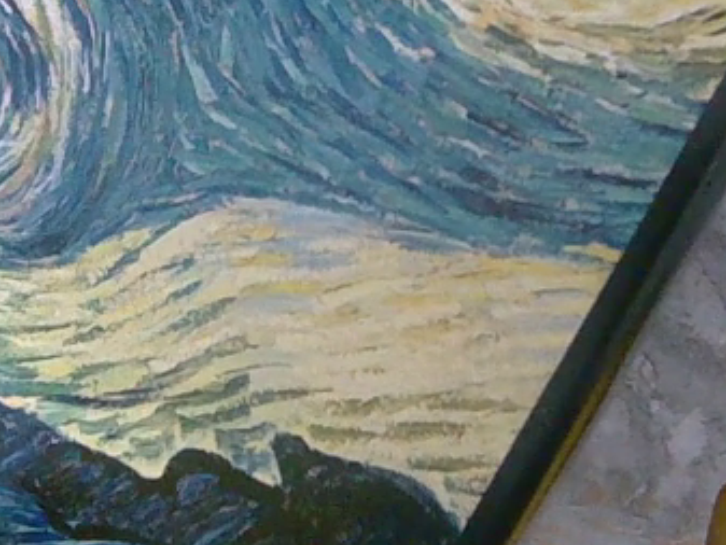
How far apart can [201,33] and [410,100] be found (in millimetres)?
25

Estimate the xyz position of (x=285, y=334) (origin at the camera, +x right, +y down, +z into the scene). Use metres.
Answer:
(-0.008, 0.006, 0.087)

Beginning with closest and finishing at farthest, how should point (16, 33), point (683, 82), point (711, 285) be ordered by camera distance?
point (683, 82), point (16, 33), point (711, 285)

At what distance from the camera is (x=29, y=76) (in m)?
0.10

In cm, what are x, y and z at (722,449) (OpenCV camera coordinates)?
(6.1, 3.0, 14.5)

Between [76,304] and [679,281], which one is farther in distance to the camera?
[679,281]

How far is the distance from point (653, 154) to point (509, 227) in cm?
1.5

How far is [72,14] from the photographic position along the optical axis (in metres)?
0.10

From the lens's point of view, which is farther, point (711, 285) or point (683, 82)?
point (711, 285)

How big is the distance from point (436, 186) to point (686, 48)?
0.03 meters

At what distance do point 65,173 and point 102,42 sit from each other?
1.6 centimetres

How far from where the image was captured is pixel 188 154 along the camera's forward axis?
3.57 inches

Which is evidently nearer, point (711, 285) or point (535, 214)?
point (535, 214)

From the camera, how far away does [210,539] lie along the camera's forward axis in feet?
0.29

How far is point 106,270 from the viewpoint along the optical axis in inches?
3.67

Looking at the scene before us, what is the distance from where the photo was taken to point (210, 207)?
9.0 centimetres

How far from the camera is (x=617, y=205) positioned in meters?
0.08

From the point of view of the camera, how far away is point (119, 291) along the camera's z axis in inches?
3.65

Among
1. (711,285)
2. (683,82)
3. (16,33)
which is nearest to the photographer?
(683,82)

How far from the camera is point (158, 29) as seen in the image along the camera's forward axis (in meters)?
0.09

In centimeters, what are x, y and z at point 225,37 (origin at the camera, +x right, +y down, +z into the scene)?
(-1.5, -2.5, 8.9)

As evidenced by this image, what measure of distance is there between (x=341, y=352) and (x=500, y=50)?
0.111 feet
